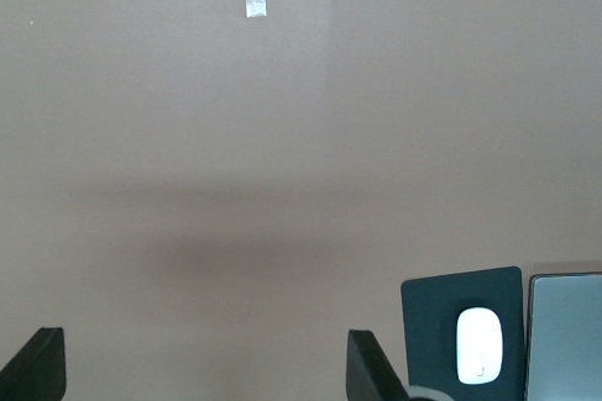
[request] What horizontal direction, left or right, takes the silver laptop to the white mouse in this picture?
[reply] left
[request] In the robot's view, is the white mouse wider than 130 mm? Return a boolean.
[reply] False
